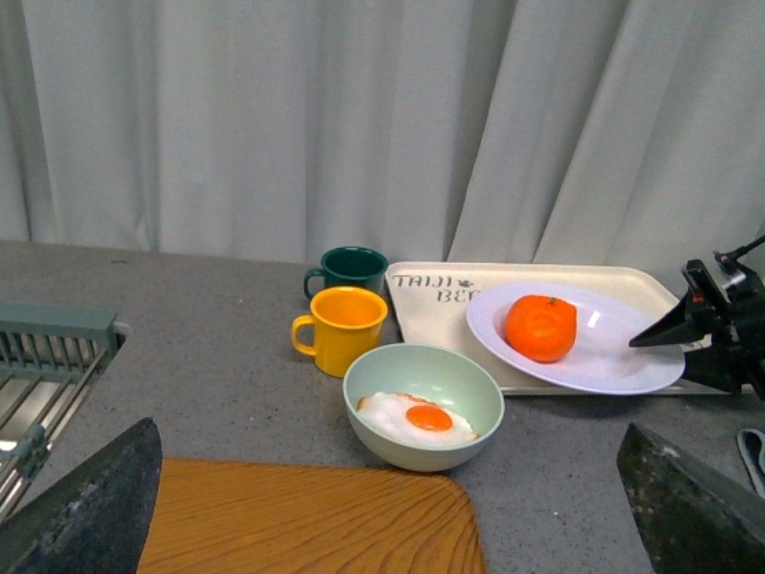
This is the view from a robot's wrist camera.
Looking at the image, how far left or right of the fingertips is the wooden board at (295, 563)?
[A] left by 37 millimetres [B] right by 37 millimetres
A
What forward distance along the gripper's pointing direction separates the fingertips from the wooden board at (295, 563)?
[A] 40 millimetres [B] 81 millimetres [C] 165 millimetres
C
